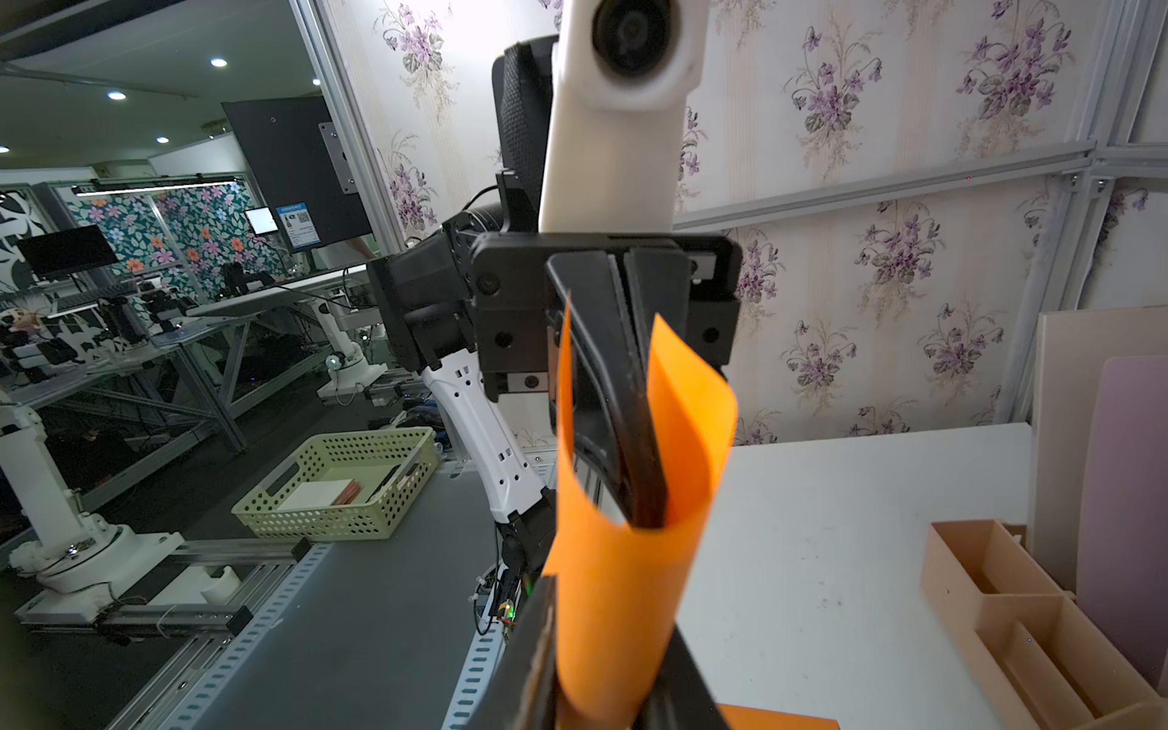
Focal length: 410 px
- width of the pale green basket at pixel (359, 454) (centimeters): 31.5
